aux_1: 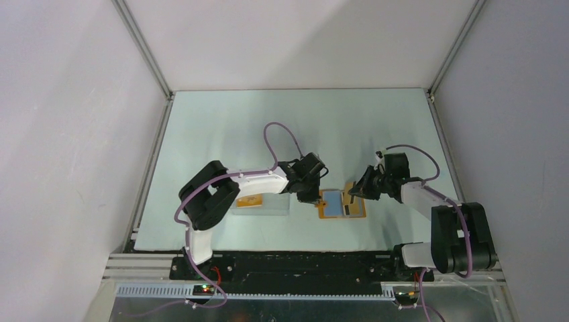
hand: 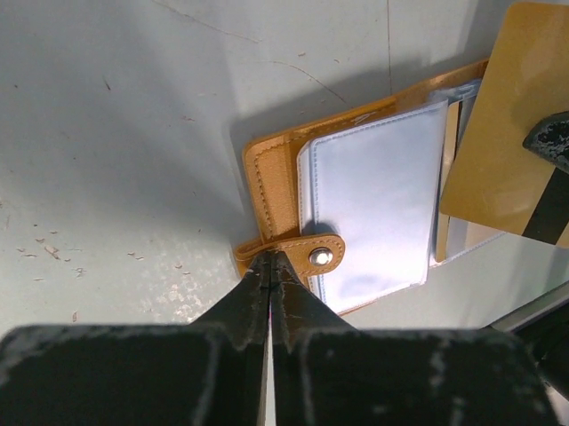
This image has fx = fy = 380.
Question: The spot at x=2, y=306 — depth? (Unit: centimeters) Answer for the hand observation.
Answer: Around 11.9 cm.

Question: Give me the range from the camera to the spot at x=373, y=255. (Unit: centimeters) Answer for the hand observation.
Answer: Around 17.3 cm.

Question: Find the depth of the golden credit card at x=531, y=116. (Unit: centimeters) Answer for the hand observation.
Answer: Around 14.3 cm.

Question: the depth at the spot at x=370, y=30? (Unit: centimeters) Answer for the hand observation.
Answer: Around 12.8 cm.

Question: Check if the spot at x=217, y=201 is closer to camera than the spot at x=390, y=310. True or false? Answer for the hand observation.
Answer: True.

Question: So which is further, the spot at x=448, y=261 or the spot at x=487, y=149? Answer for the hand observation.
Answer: The spot at x=448, y=261.

